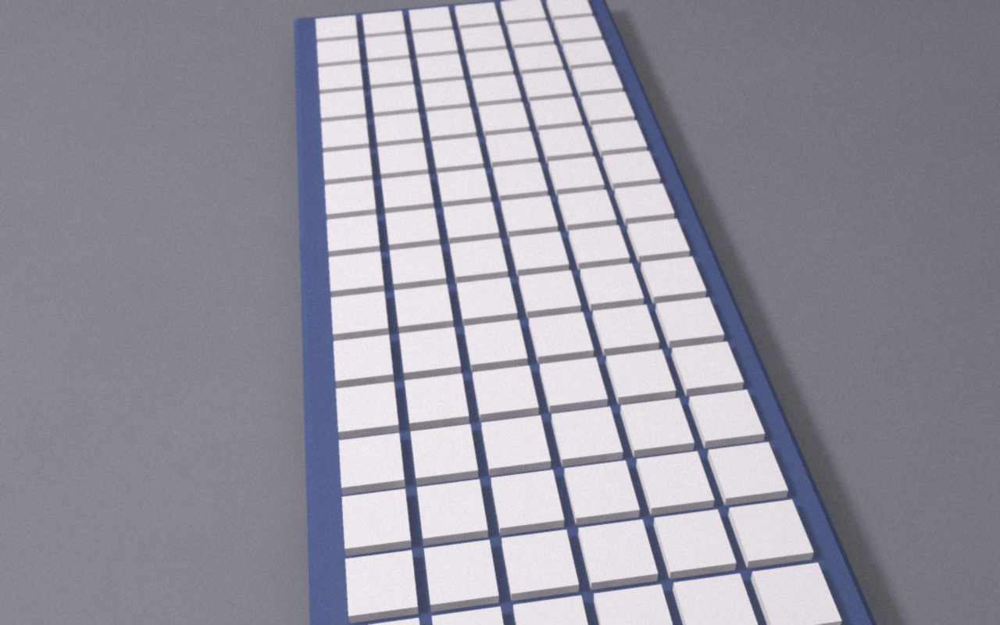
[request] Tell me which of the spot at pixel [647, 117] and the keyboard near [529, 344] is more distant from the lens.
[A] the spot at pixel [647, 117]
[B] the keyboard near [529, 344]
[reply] A
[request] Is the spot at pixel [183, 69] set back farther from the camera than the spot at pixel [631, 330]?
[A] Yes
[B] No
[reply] A
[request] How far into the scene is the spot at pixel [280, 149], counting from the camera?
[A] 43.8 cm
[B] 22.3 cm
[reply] A
